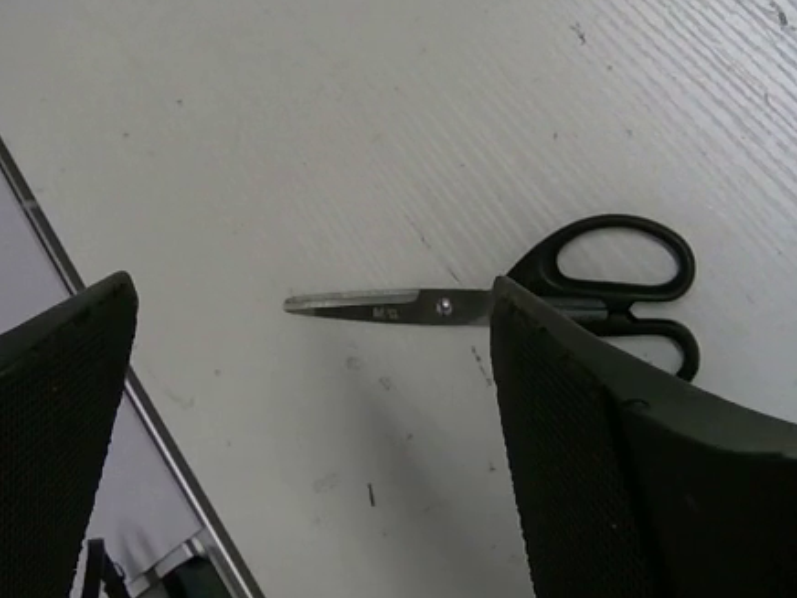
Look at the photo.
Prompt: fingertips to the scissors near (x=560, y=291) under 2.9 inches? Answer yes or no.
Response: no

